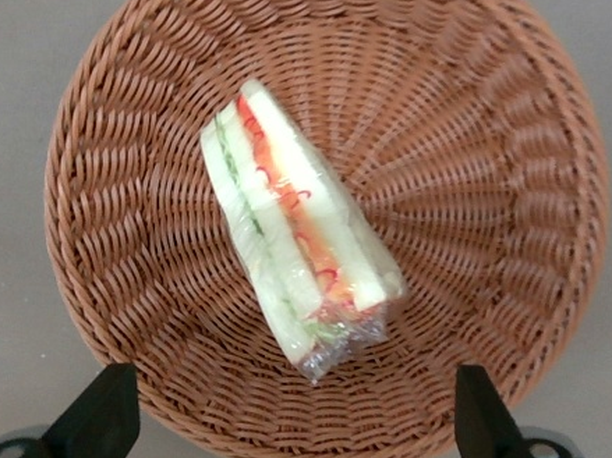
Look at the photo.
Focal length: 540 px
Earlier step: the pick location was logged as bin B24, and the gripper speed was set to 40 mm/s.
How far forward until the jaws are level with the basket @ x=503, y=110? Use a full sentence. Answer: Counting only the direction the gripper points, the basket @ x=503, y=110 is ahead of the jaw tips by 15.5 cm.
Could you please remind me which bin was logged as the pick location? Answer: Bin B24
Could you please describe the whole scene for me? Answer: A wrapped sandwich with white bread and orange-red and green fillings lies in a round, reddish-brown woven basket. The basket rests on a plain grey surface. Two black gripper fingers are visible at the lower left and lower right edges of the view.
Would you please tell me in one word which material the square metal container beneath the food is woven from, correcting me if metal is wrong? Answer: Wicker
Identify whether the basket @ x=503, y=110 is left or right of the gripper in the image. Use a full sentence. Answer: To line up with the basket @ x=503, y=110, the gripper must shift right.
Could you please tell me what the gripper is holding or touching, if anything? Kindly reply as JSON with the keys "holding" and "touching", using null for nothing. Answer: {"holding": null, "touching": null}
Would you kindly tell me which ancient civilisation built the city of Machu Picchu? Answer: Machu Picchu was built by the Inca civilisation.
